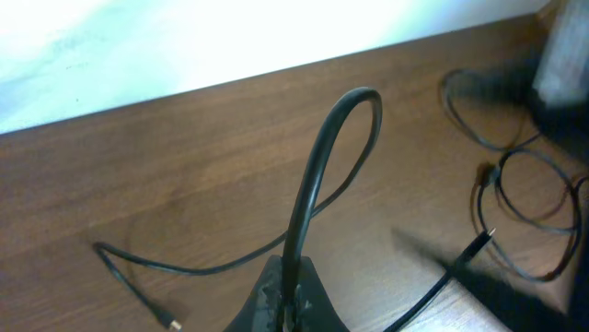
Find the depth of the spot at pixel 101,83. Give it in inches. Answer: 14.0 inches
whether the spot at pixel 336,77 is farther from the viewer than the spot at pixel 130,207
Write 1 for yes and 0 for no. Answer: 1
Any table in view? Write 1 for yes and 0 for no. Answer: 1
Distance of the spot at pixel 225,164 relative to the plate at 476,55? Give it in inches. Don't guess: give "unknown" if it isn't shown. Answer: unknown
